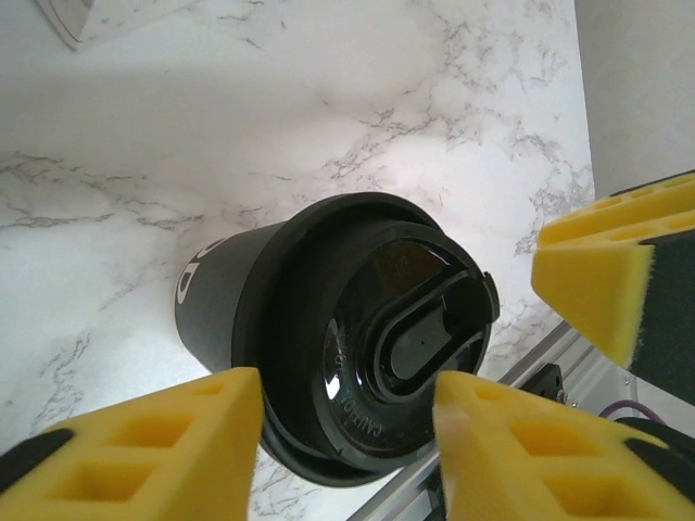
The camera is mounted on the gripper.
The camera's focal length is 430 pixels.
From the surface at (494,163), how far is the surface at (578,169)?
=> 16.0 cm
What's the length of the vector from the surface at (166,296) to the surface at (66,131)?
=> 7.9 cm
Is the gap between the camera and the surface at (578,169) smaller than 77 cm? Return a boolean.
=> True
